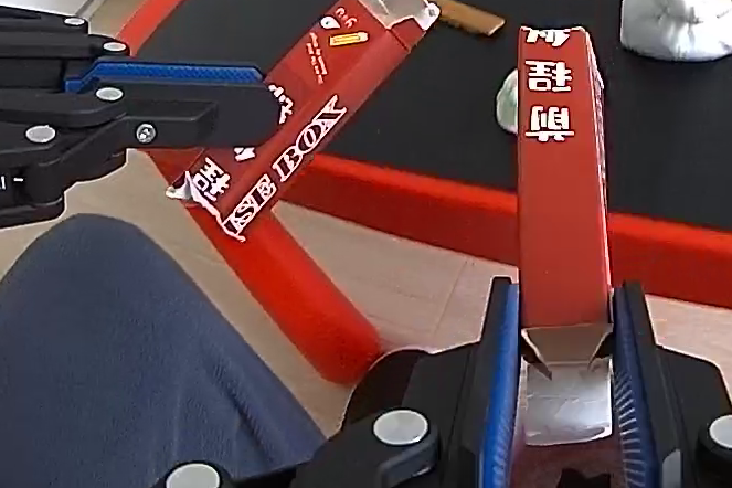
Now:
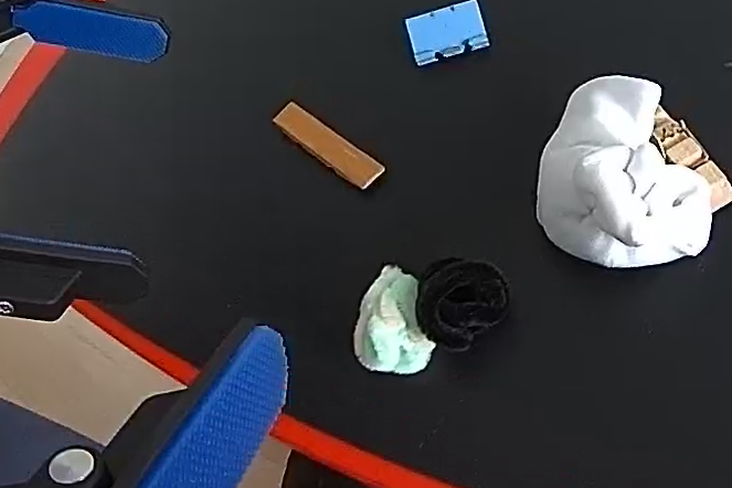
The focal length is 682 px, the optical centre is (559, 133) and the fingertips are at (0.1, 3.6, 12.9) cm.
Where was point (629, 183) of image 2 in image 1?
out of view
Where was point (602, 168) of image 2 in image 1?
out of view
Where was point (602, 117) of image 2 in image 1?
out of view
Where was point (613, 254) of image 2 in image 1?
[680, 40]
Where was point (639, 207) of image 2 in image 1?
[697, 2]
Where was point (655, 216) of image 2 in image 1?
[706, 19]
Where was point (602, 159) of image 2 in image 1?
out of view
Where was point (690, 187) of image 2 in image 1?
[728, 8]
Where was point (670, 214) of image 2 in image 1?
[716, 21]
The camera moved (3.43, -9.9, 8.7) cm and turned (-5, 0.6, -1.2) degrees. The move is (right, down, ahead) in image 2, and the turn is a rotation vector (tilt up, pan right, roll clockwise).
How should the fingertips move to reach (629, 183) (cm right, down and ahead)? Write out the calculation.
Same point in image 1: out of view, so can't triangulate
Depth ≈ 19.1 cm
Right of the camera = (x - centre x) × depth / focal length = (629 - 559) × 19.1 / 682 = 2.0 cm
Down from the camera = (y - centre y) × depth / focal length = (183 - 133) × 19.1 / 682 = 1.4 cm
From the fingertips = (right, down, depth) - fingertips = (2.0, 1.4, 19.1) - (0.1, 3.6, 12.9) = (1.9, -2.2, 6.2) cm
Between the fingers? no
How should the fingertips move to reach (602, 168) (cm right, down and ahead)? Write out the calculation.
Same point in image 1: out of view, so can't triangulate
Depth ≈ 18.9 cm
Right of the camera = (x - centre x) × depth / focal length = (602 - 559) × 18.9 / 682 = 1.2 cm
Down from the camera = (y - centre y) × depth / focal length = (168 - 133) × 18.9 / 682 = 1.0 cm
From the fingertips = (right, down, depth) - fingertips = (1.2, 1.0, 18.9) - (0.1, 3.6, 12.9) = (1.1, -2.6, 6.0) cm
Between the fingers? no
